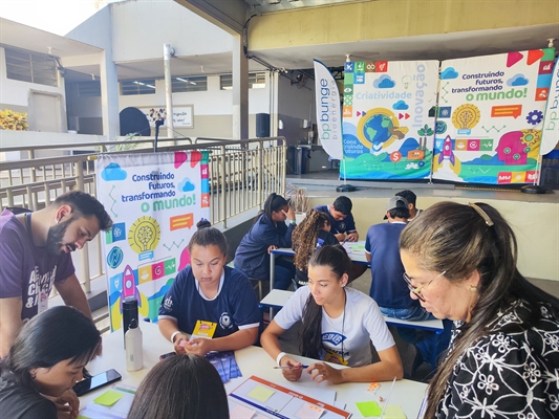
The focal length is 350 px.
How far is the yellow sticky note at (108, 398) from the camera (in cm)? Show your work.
Endpoints: (93, 401), (123, 394)
Physical size ≈ 11.6 cm
Size in the image = √((123 − 93)² + (401 − 394)²) = 31 px
Distance from the camera = focal length × physical size ÷ size in the image = 350 × 11.6 ÷ 31 = 131.0 cm
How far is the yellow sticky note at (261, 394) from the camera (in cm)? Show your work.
Endpoints: (247, 395), (274, 390)
Physical size ≈ 10.5 cm
Size in the image = √((274 − 247)² + (395 − 390)²) = 27 px
Distance from the camera = focal length × physical size ÷ size in the image = 350 × 10.5 ÷ 27 = 136.1 cm
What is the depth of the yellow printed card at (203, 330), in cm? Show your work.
Endpoints: (190, 338), (216, 323)
Physical size ≈ 16.3 cm
Size in the image = √((216 − 190)² + (338 − 323)²) = 30 px
Distance from the camera = focal length × physical size ÷ size in the image = 350 × 16.3 ÷ 30 = 190.2 cm
